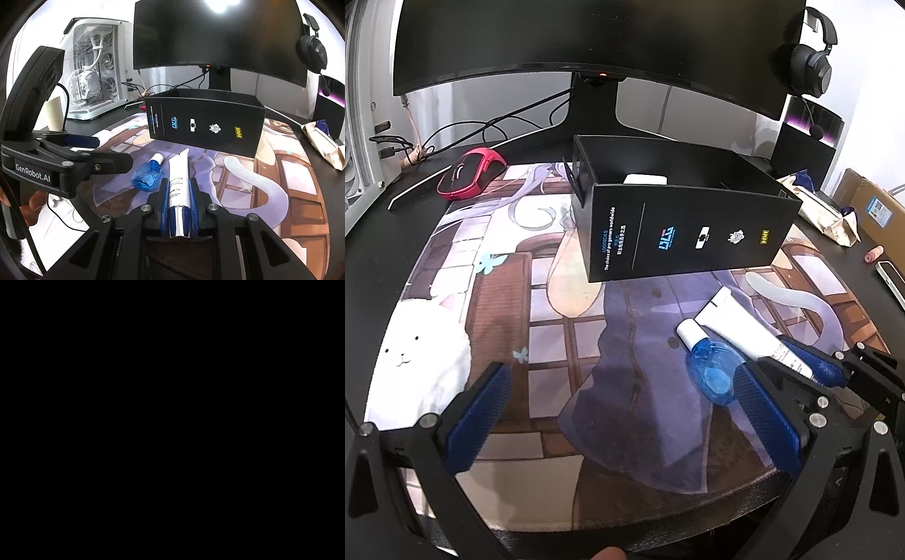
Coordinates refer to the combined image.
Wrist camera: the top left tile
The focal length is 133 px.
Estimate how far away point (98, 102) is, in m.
0.49
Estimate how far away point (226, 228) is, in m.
0.06
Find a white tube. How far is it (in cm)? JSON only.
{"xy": [178, 172], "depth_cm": 12.5}
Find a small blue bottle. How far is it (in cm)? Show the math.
Location: (148, 174)
Endpoints: (136, 168), (161, 174)
Apparent size = √((161 - 136)² + (174 - 168)²) = 26 px
True size ≈ 3.0 cm
Distance from the camera = focal length × true size / apparent size = 133 × 3.0 / 26 = 15.3 cm
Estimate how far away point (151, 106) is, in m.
0.19
